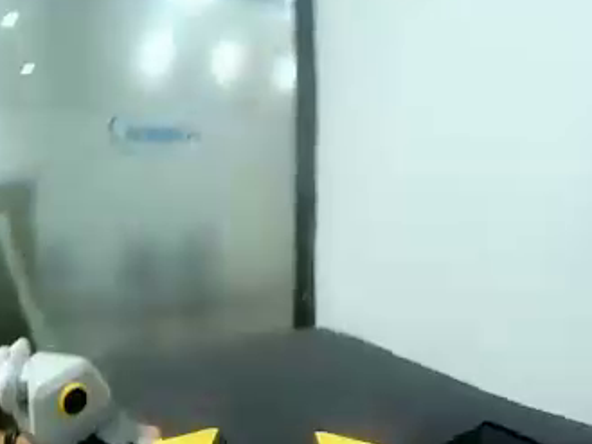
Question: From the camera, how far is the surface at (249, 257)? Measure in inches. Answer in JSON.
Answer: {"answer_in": 43.1}

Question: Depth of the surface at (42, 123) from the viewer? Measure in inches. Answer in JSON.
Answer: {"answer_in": 31.5}

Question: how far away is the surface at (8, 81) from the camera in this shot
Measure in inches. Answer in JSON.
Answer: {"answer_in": 29.2}

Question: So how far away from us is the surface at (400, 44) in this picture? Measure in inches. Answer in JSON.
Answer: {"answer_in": 31.8}

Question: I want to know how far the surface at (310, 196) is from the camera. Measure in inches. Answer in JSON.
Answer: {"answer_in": 45.2}

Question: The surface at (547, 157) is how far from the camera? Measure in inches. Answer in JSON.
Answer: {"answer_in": 20.3}

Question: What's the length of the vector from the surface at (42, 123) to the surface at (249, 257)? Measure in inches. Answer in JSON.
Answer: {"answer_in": 27.3}

